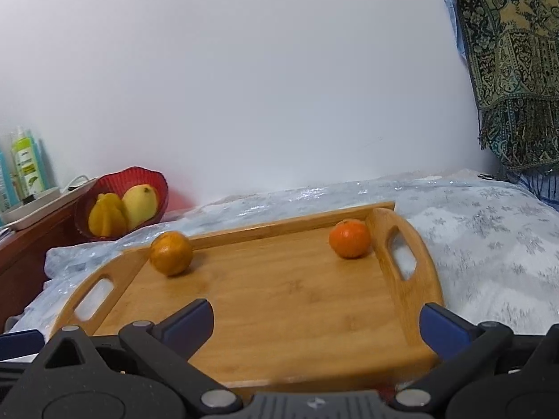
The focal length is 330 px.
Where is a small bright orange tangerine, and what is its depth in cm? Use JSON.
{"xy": [349, 238], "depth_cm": 33.1}
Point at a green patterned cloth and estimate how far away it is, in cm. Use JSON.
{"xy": [548, 18], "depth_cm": 50.1}
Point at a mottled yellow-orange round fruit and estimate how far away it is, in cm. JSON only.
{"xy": [170, 250], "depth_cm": 35.2}
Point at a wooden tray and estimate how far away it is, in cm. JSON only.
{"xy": [305, 319], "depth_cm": 26.6}
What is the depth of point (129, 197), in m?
0.570
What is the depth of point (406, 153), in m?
0.731
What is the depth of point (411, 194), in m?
0.527
